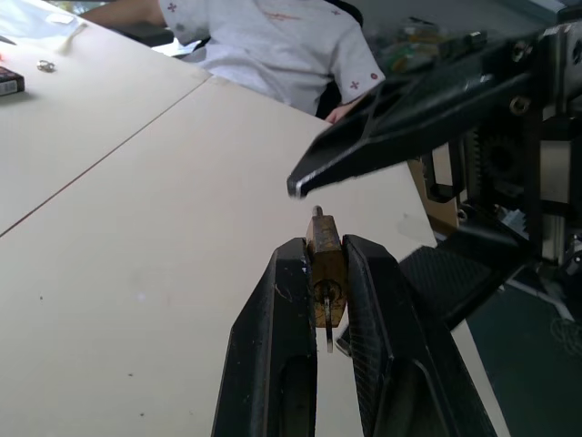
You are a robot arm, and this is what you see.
Question: Of the surface at 175,91 and the thin silvery key near 327,320, which sits deeper in the scene?
Answer: surface at 175,91

Question: The brass padlock near 326,268 — depth? I need it in inches.
Answer: 3.7

Question: Seen from the camera, which is farther off, the surface at 265,32 or the surface at 499,243?
Answer: surface at 265,32

Question: The thin silvery key near 327,320 is how far from the brass padlock near 326,268? I need it in inches.
Answer: 0.7

